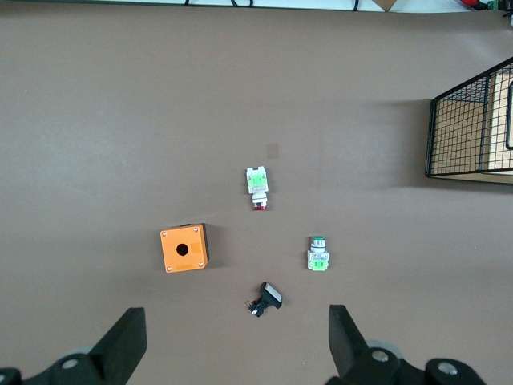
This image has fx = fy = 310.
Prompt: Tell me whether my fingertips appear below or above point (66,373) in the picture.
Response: In the picture, the fingertips are above point (66,373).

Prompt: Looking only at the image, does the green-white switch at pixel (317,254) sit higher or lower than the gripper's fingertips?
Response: The green-white switch at pixel (317,254) is higher in the image.

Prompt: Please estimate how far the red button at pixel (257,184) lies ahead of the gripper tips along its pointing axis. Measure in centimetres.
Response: Approx. 43.8 cm.

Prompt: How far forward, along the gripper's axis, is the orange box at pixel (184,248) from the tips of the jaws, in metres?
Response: 0.392 m in the pointing direction.

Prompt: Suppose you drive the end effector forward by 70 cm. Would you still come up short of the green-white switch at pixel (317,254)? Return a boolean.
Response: False

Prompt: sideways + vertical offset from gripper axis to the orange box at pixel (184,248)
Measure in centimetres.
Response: The in-plane displacement from the gripper axis to the orange box at pixel (184,248) amounts to 12.4 cm to the left and 6.7 cm down.

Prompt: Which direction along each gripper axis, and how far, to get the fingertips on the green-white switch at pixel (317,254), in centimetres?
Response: The hand-frame displacement from the fingertips to the green-white switch at pixel (317,254) is 12.2 cm to the right, 8.7 cm down and 42.4 cm forward.

